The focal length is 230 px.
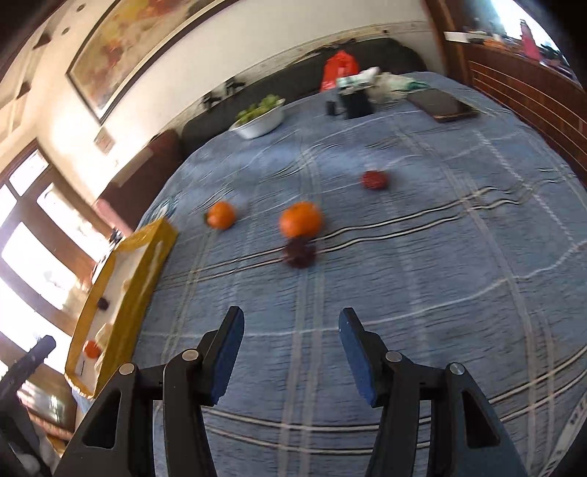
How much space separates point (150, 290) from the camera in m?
0.282

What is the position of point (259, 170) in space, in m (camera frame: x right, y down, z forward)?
(-0.051, -0.138, 0.358)

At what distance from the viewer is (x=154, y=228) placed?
1.190 ft

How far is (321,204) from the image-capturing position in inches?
9.24

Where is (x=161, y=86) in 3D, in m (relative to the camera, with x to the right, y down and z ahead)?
(-1.096, -1.424, 1.292)

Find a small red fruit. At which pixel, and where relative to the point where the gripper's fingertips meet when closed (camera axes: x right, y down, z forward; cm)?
(375,180), offset (8.4, -10.9, 7.6)

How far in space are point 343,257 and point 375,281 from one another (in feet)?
0.121

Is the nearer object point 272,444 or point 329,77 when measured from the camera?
point 272,444

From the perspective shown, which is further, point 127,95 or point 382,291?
point 127,95

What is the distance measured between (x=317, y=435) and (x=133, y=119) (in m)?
2.522

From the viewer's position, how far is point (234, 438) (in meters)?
0.118

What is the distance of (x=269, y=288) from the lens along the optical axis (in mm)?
197

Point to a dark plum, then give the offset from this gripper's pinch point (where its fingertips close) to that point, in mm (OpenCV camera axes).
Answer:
(300, 253), offset (7, -36, 57)

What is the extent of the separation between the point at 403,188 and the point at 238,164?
32.2 centimetres

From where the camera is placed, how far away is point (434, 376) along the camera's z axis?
6.0 centimetres

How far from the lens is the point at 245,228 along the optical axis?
0.273m

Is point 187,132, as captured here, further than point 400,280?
Yes

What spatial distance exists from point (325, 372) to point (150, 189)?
1.700 metres

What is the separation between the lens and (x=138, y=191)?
4.152 feet
